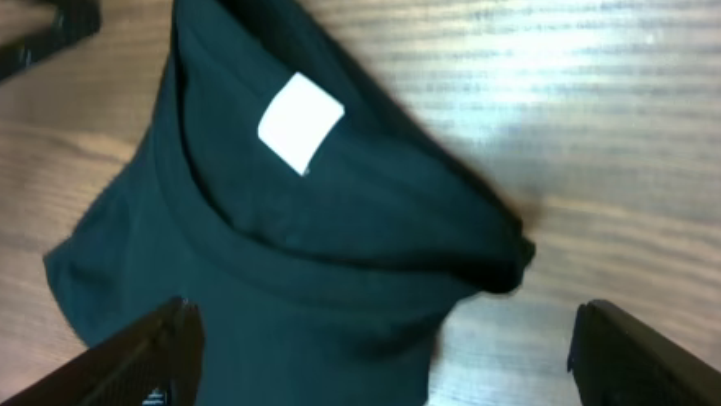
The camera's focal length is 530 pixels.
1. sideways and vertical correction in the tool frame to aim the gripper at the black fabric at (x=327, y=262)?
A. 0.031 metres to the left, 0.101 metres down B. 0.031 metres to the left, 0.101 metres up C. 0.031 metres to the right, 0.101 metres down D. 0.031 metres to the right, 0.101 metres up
A
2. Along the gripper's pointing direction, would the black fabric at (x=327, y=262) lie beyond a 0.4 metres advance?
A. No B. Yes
A
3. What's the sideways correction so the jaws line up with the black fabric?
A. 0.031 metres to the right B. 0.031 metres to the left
B
